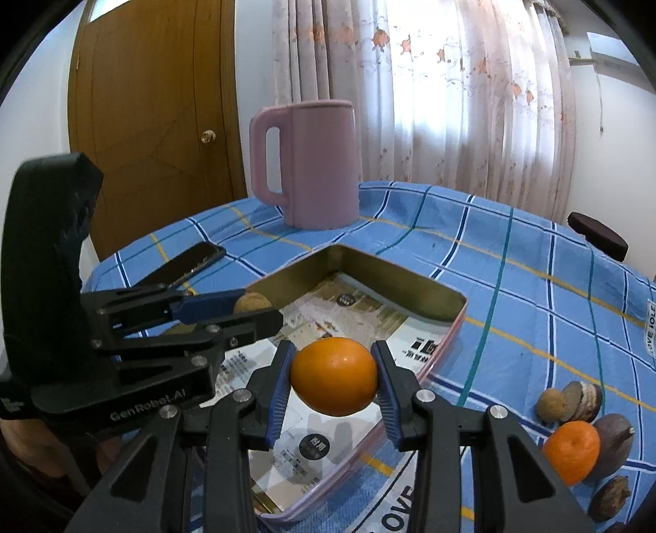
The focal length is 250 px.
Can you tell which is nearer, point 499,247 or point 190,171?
point 499,247

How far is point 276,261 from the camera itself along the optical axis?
31.9 cm

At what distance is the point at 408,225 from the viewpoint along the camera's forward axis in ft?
1.29

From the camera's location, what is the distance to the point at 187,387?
7.6cm

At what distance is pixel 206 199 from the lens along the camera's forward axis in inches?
37.08

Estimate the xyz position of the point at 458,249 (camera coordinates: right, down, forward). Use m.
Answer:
(0.184, -0.048, 0.328)

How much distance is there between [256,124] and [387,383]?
0.37 meters

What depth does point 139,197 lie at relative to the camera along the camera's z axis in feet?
2.52

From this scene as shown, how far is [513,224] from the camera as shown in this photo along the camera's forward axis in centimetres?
30.4

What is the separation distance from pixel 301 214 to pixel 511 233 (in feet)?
1.10

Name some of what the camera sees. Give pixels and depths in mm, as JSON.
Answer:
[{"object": "brown fruit", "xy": [251, 304], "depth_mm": 149}, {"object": "orange", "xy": [334, 375], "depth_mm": 88}]

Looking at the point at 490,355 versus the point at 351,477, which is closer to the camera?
the point at 351,477

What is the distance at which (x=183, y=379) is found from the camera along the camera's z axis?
2.96 inches

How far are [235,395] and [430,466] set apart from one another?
2.53 inches

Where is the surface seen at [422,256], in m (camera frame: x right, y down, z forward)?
(0.122, -0.035, 0.320)

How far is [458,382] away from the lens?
16.1cm

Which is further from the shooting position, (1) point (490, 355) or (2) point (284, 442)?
(1) point (490, 355)

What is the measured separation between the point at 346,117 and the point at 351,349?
0.36m
